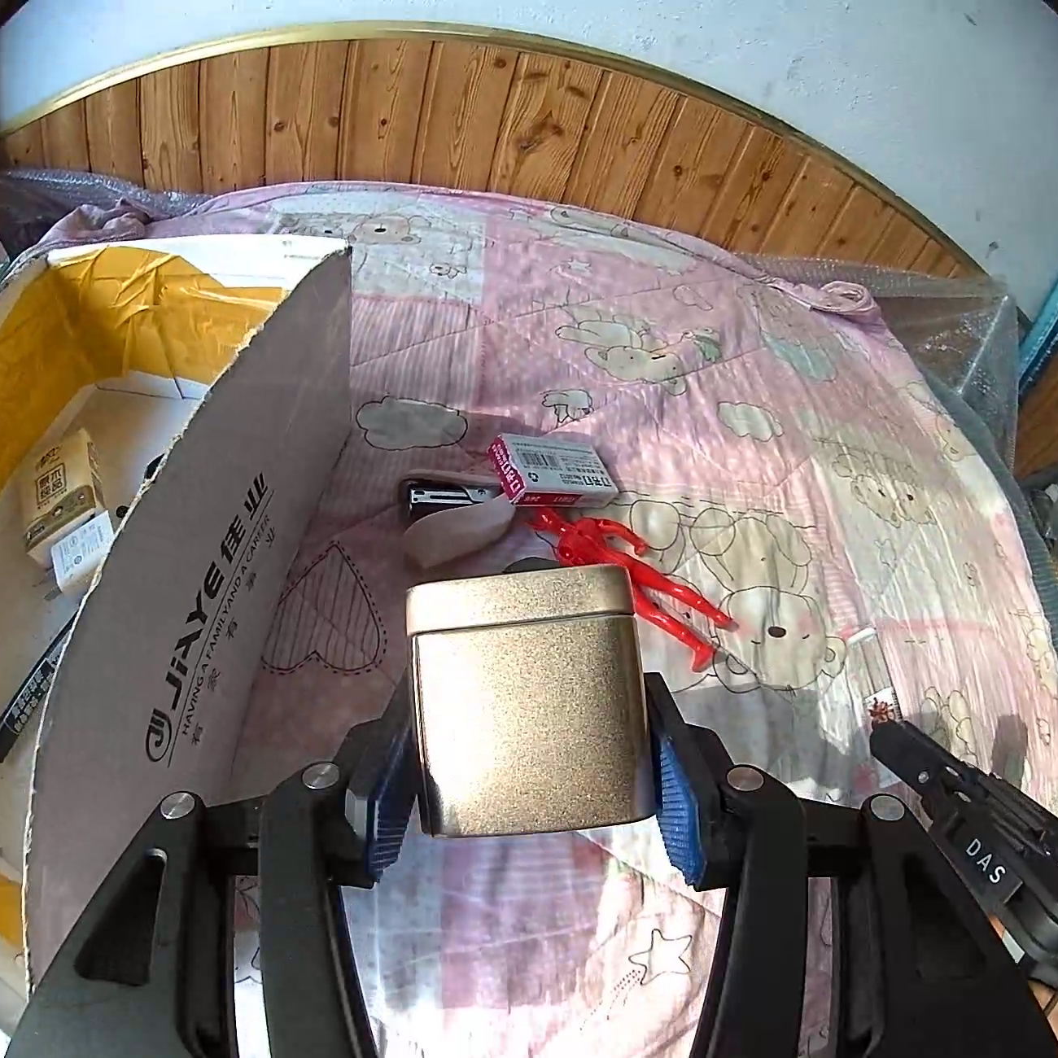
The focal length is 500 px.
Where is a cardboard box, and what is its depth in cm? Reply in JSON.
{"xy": [207, 585], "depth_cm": 13.5}
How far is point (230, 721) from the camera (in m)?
0.17
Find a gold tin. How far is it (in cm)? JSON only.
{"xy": [525, 700], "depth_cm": 9.0}
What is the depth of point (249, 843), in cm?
6.1
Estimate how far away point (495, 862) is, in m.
0.18
